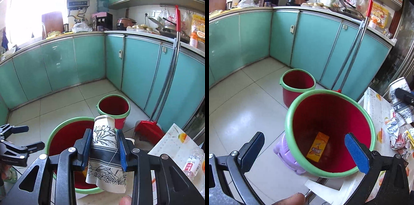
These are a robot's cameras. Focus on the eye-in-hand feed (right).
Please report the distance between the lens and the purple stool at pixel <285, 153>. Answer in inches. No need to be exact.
I'd say 15 in.
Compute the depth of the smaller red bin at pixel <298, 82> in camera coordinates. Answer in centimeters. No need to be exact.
80 cm or so.
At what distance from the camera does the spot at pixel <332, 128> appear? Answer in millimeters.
About 403 mm from the camera.
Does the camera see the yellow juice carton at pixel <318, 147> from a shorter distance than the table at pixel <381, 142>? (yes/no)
No.
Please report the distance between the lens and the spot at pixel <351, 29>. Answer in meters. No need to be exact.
Maybe 0.54 m.
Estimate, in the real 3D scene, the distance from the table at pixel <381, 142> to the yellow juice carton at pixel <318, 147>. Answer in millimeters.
Best guess: 263 mm.
